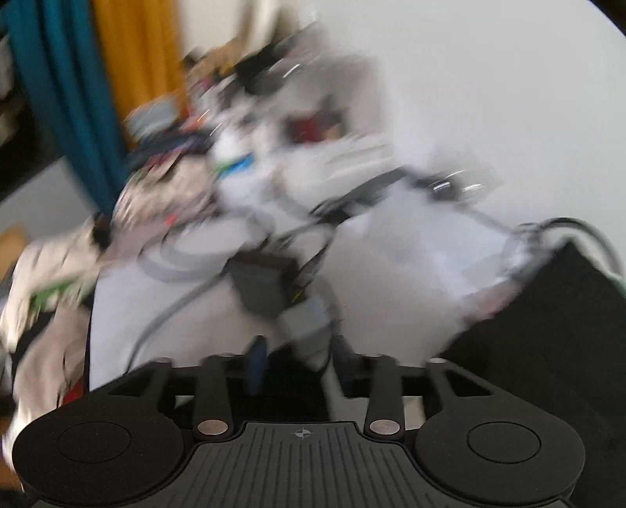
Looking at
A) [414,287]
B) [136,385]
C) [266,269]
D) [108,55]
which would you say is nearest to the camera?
[136,385]

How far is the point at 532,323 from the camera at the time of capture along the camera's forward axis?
8.43 inches

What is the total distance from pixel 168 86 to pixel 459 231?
1.171 metres

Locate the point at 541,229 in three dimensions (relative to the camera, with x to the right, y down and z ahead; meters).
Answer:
(0.317, -0.059, 0.287)

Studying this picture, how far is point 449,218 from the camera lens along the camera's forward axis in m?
0.358

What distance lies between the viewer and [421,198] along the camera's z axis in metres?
0.399

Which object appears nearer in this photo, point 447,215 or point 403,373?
point 403,373

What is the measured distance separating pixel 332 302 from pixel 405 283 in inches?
3.32

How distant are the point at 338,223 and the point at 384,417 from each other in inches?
15.15

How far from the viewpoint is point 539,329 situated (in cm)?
20.6

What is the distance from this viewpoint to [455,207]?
14.65 inches

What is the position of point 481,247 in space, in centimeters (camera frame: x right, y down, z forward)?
(21.9, -3.3, 30.7)

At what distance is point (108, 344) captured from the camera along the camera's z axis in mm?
321

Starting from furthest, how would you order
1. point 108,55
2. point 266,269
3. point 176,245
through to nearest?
point 108,55 > point 176,245 > point 266,269

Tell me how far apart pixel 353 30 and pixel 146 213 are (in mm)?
632

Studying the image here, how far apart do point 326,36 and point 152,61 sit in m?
0.901

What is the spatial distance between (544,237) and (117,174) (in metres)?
1.289

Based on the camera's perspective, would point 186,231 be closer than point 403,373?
No

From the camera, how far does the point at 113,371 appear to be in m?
0.284

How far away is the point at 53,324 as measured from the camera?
527 millimetres

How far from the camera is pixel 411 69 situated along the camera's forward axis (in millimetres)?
342

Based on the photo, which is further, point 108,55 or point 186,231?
point 108,55

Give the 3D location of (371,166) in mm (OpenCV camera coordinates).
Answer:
(119, -176, 453)
